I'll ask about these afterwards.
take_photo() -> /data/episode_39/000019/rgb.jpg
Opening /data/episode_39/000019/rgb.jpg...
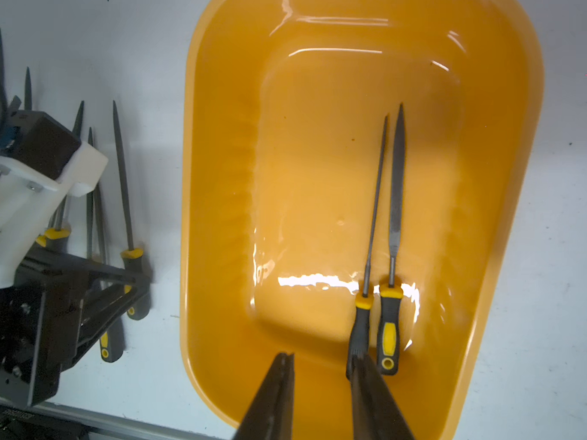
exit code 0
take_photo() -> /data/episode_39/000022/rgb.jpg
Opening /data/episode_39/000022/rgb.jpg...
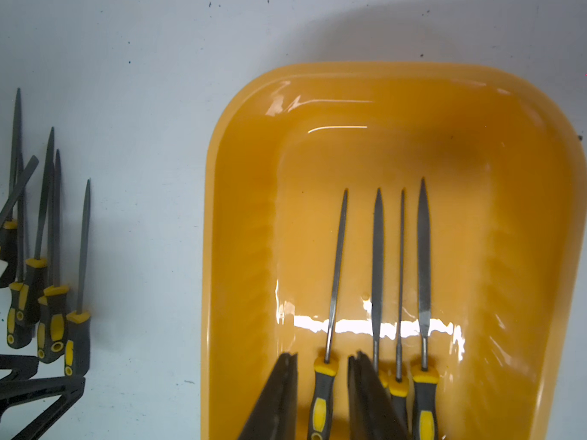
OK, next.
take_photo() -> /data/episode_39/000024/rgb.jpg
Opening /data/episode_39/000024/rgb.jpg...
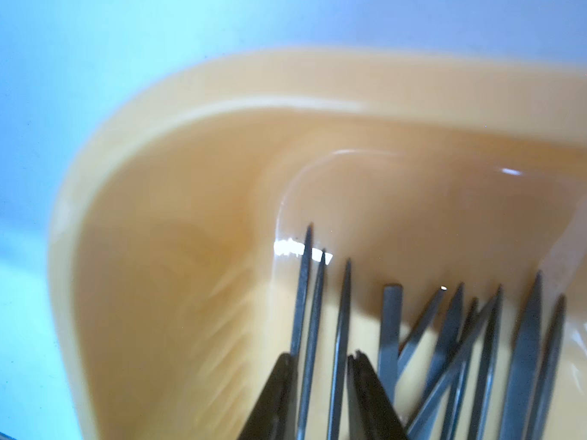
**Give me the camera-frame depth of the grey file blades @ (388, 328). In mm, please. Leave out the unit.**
106

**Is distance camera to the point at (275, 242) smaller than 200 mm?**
Yes.

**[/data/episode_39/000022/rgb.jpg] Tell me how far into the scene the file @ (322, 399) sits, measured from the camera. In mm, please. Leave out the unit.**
208

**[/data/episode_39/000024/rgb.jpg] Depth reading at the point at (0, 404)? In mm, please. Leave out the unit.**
258

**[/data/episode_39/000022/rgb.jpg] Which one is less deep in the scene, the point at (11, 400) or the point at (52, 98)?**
point at (11, 400)

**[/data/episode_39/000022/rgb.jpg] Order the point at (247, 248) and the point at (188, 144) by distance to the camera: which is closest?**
point at (247, 248)

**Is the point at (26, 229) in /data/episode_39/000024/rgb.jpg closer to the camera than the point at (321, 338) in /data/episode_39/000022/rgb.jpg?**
Yes.

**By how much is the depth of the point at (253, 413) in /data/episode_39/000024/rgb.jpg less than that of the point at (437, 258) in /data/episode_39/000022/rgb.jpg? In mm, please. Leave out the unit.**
109

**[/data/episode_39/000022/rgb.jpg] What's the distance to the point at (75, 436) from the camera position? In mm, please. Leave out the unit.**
319

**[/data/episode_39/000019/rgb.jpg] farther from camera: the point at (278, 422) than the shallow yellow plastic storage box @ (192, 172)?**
No.

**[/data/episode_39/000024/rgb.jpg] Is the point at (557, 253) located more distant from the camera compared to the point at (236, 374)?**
No.

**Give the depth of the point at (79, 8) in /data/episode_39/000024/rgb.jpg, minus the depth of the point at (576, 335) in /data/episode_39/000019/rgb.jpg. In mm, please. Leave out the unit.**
-72

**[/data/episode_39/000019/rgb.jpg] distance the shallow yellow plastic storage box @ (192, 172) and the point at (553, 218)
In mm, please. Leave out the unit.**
223

